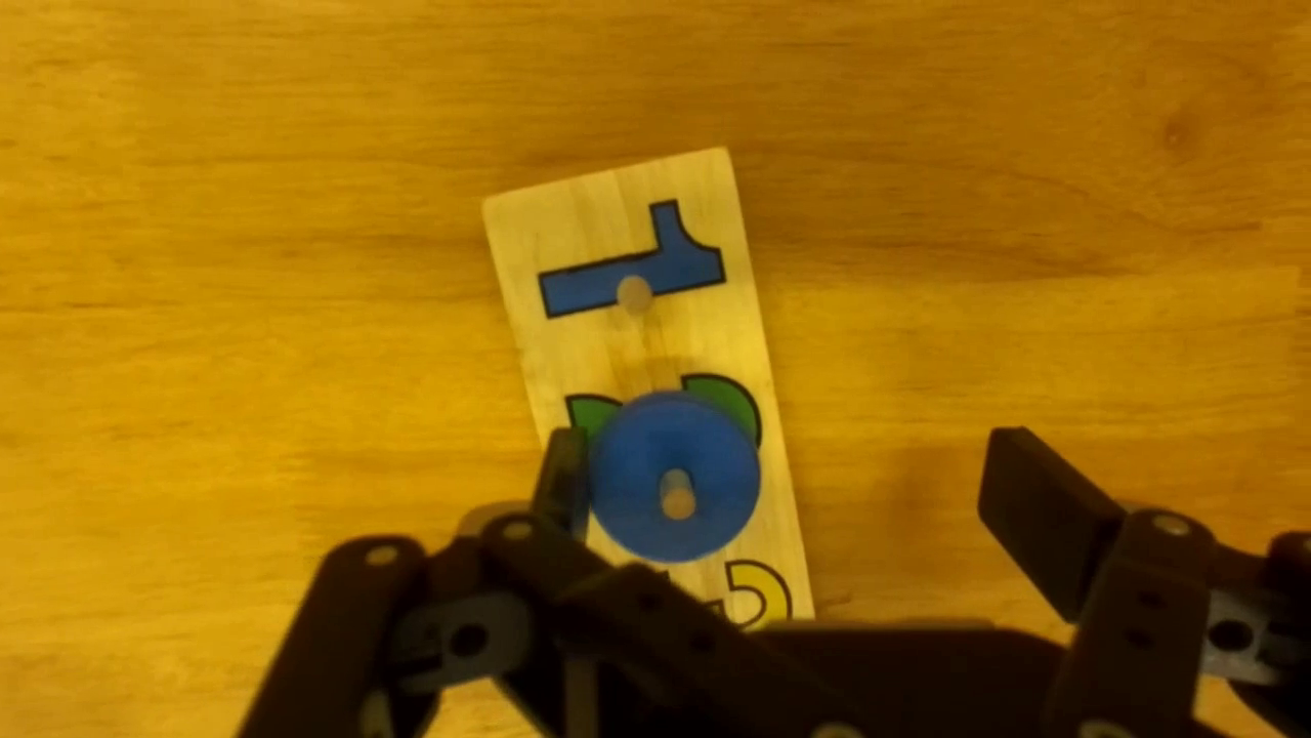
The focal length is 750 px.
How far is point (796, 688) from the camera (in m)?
0.074
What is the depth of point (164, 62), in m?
0.160
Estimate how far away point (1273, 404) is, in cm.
18.7
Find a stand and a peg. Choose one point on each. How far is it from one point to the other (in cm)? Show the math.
Stand: pixel (583, 355), depth ≈ 17.4 cm
Peg: pixel (677, 499), depth ≈ 15.1 cm
Difference across the image ≈ 3.6 cm
Depth difference = 17.4 − 15.1 = 2.3 cm
Total distance = √(difference across the image² + depth difference²) = √(3.6² + 2.3²) = 4.3 cm
